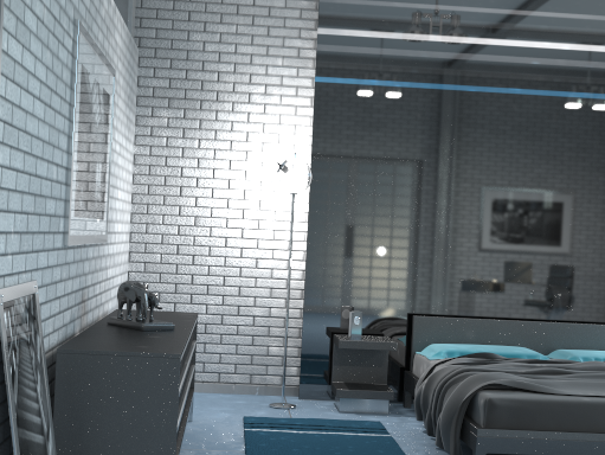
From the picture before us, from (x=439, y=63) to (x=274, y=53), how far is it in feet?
4.02

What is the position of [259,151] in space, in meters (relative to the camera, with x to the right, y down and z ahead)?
(-0.32, -0.57, 7.80)

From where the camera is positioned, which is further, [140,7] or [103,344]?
[140,7]

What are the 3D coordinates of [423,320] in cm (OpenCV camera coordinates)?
(87, 67, 758)

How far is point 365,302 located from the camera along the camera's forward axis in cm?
770

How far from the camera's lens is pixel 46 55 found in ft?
13.4

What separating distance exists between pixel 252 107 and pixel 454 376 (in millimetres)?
2760

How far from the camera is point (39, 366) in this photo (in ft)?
12.9

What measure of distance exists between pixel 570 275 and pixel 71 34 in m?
4.52

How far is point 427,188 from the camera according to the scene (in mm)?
7733

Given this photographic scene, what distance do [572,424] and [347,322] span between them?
2.52 meters

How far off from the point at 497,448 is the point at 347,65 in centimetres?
335

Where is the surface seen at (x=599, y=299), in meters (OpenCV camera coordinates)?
(2.21, 0.53, 7.82)

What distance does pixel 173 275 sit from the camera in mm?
7753

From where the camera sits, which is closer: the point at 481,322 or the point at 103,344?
the point at 103,344

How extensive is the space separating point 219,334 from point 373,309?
1.15m

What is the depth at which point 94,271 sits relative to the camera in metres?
5.80

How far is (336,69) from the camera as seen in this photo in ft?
25.2

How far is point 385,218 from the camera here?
7.71 metres

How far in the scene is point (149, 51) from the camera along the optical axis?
775 cm

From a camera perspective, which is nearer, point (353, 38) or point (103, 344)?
point (103, 344)
